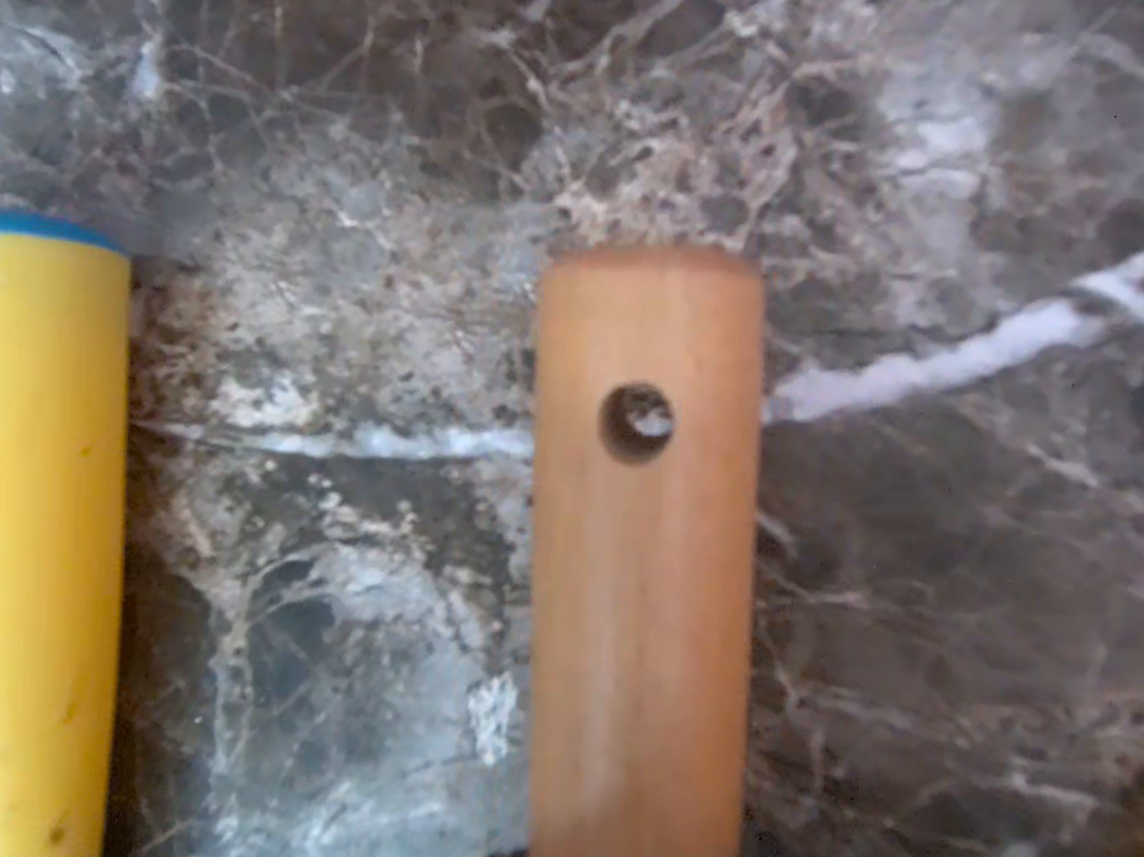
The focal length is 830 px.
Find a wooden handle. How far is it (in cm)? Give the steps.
Pixel: (599, 855)
Edge pixels: (532, 679), (746, 683)
Apparent span = √((746 − 532)² + (683 − 679)²) = 214 px
Physical span ≈ 2.2 cm
Distance from the camera = focal length × physical span / apparent span = 830 × 2.2 / 214 = 8.5 cm
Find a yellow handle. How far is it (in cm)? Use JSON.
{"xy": [8, 286], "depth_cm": 9.9}
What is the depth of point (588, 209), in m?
0.11
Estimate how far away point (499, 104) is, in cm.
11.3
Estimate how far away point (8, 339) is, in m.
0.10
